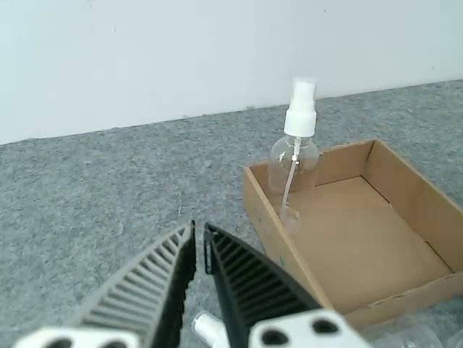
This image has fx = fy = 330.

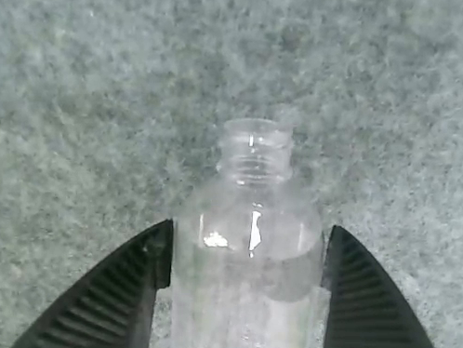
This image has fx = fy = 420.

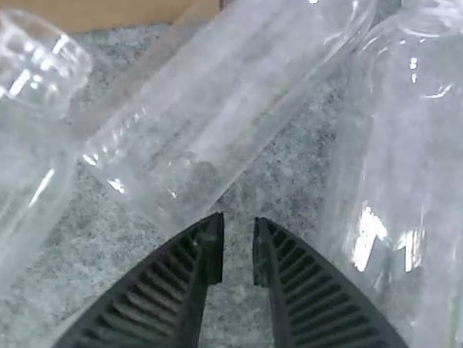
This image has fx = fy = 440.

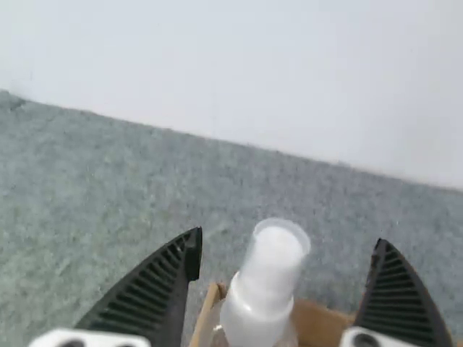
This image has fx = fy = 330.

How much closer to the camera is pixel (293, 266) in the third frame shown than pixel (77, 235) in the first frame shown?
31.9 cm
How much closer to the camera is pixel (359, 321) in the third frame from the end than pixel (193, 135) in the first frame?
48.1 cm
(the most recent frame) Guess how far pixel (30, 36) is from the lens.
about 41.7 cm
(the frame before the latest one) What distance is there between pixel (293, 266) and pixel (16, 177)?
about 9.2 cm
